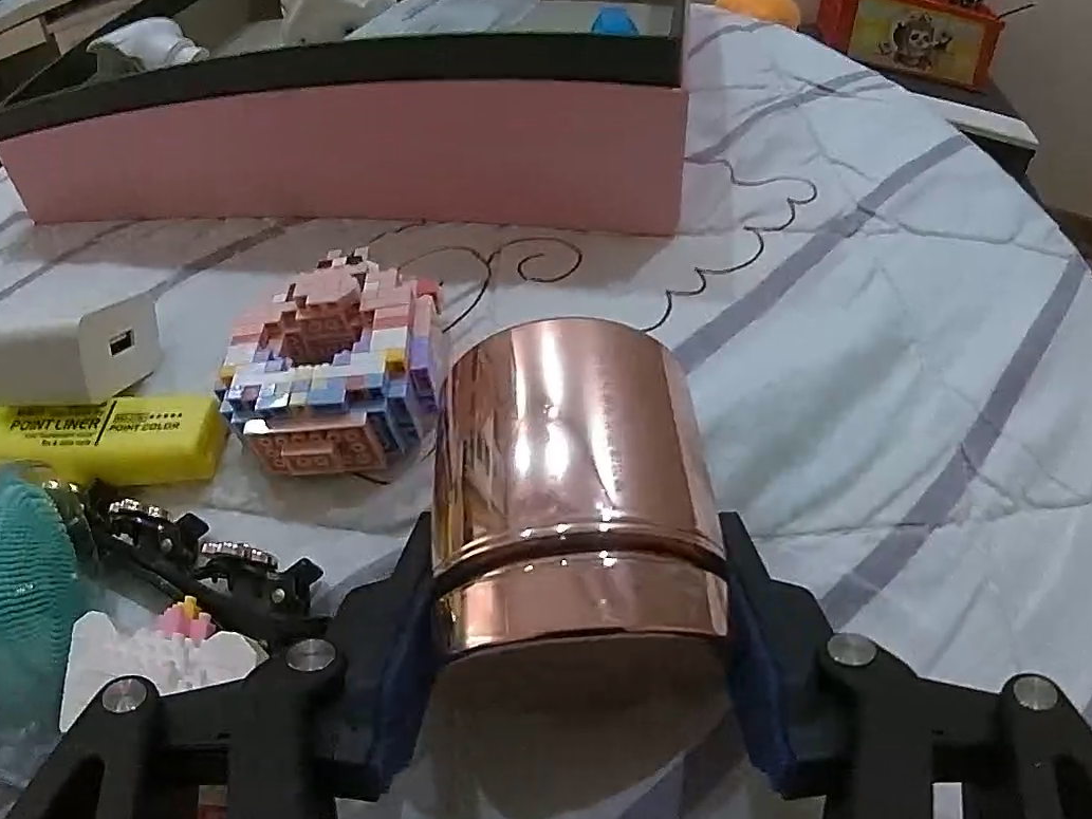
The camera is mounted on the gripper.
What's the minimum gripper opening that fits around the copper-coloured cup?
A: 2.6 cm B: 4.2 cm
B: 4.2 cm
What distance is there between the red box seen at (925, 37) and the copper-coloured cup seen at (573, 490)?
A: 119.7 cm B: 205.3 cm C: 603.3 cm D: 351.9 cm
A: 119.7 cm
distance camera the red box seen at (925, 37)
A: 25.8 cm B: 92.0 cm C: 60.2 cm D: 39.4 cm
B: 92.0 cm
